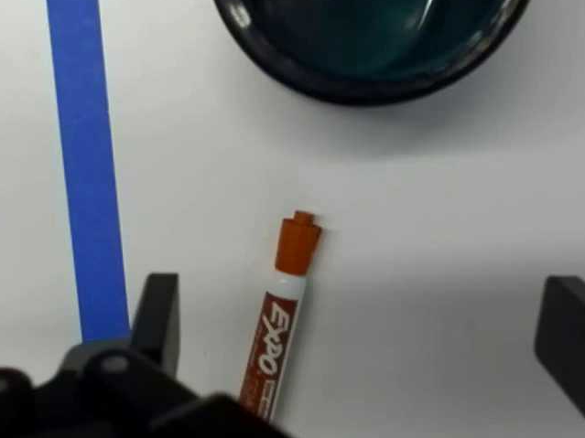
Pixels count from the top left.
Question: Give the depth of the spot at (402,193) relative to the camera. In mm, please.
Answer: roughly 310 millimetres

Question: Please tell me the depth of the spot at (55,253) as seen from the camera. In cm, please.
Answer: roughly 30.7 centimetres

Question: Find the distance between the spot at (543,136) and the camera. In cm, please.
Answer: roughly 31.0 centimetres

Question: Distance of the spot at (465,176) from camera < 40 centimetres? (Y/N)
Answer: Y

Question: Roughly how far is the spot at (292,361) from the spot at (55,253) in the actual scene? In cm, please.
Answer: roughly 12.3 centimetres

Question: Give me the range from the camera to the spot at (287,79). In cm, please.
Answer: roughly 20.8 centimetres

